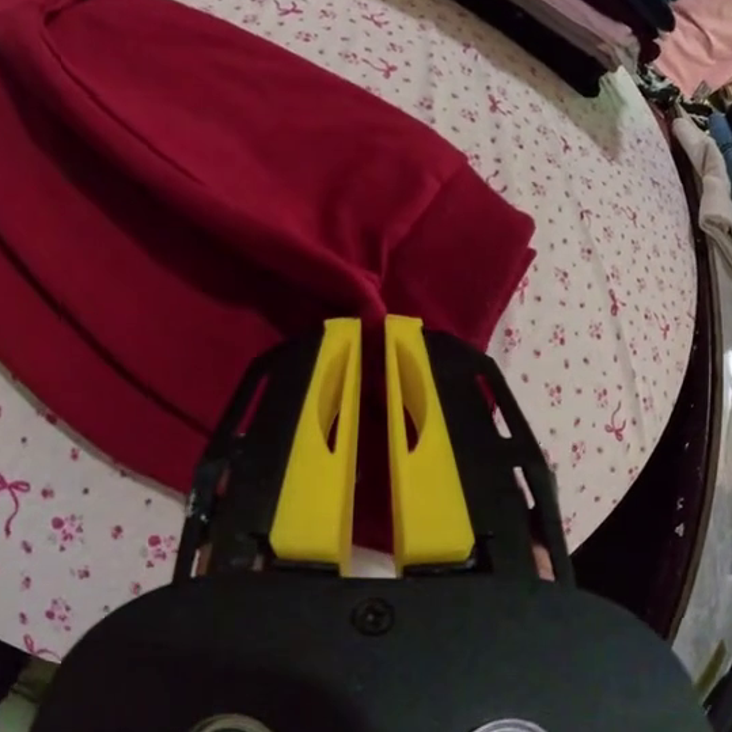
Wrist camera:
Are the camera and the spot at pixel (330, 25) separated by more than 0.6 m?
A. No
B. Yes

A. No

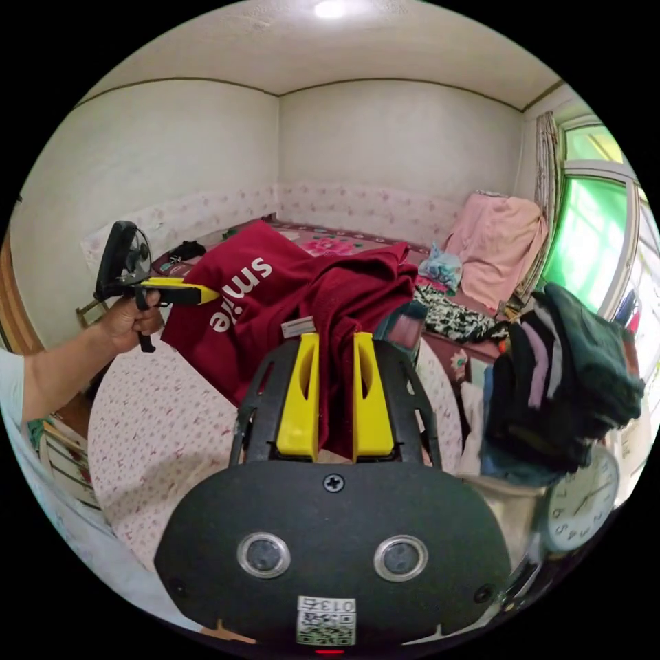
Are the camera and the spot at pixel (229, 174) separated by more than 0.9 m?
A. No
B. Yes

B. Yes

